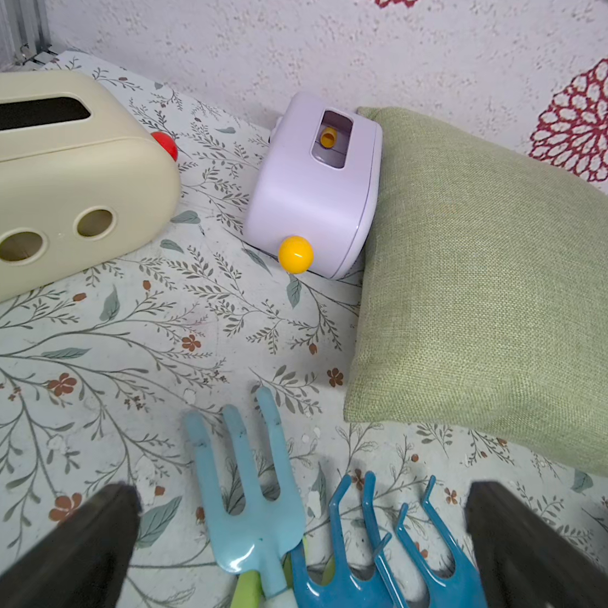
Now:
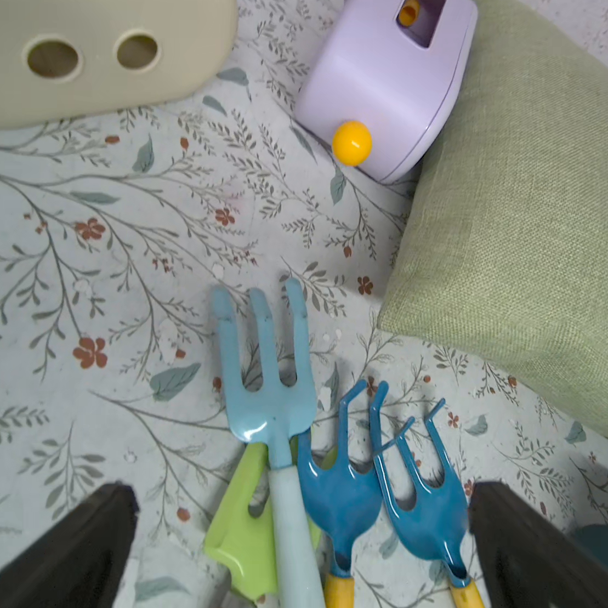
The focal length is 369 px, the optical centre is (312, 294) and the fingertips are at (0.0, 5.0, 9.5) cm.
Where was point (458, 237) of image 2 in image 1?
[401, 318]
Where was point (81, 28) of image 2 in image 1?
[43, 217]
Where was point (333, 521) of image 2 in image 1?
out of view
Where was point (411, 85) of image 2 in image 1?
[336, 198]
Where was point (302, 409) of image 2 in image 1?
[290, 522]
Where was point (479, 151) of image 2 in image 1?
[405, 239]
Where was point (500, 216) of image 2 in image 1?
[433, 292]
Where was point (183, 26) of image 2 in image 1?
[133, 196]
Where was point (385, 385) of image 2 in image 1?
[371, 476]
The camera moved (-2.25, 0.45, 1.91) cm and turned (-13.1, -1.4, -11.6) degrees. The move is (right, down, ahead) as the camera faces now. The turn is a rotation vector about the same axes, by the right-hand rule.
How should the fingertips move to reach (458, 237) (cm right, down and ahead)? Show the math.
In image 1: (401, 318)
Lens distortion: small
Without the rotation = (401, 318) rotated by (13.1, 1.4, 11.6) degrees = (413, 252)
Shift in x = 413 - 458 = -45 px
Pixels from centre = 413 - 312 = 101 px
Depth = (focal length · move right - pixels from centre · move ahead) / shift = (369 · (-2.25) - 101 · 1.91) / (-45) = (-830.25 - 192.91) / (-45) = -1023.16 / (-45) = 22.7 cm
Right of the camera ≈ 9.0 cm
Down from the camera ≈ -3.3 cm
From the fingertips = (right, down, depth) - fingertips = (9.0, -3.3, 22.7) - (0.0, 5.0, 9.5) = (9.0, -8.3, 13.2) cm
Is that point where the fingertips would close? no
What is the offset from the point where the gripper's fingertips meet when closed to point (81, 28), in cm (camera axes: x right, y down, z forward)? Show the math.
In image 1: (43, 217)
Lens distortion: small, but non-square pixels can throw off triangulation
Depth ≈ 19.5 cm
Right of the camera ≈ -12.2 cm
Down from the camera ≈ -13.2 cm
From the fingertips = (right, down, depth) - fingertips = (-12.2, -13.2, 19.5) - (0.0, 5.0, 9.5) = (-12.2, -18.2, 10.0) cm
Is that point where the fingertips would close? no
